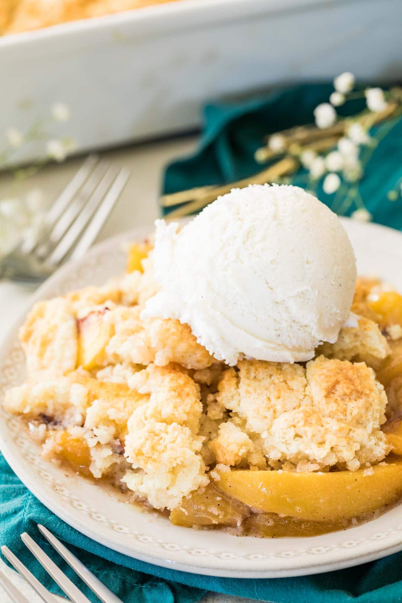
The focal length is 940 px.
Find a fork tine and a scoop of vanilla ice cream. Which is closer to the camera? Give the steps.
Fork tine: pixel (82, 217), depth ≈ 40.1 cm
Scoop of vanilla ice cream: pixel (257, 275), depth ≈ 26.9 cm
Compare the depths: 26.9 < 40.1
Closer to the camera: scoop of vanilla ice cream
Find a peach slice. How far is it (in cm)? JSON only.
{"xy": [208, 509], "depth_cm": 25.6}
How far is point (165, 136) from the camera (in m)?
0.470
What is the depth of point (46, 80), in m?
0.410
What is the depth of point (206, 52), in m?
0.418
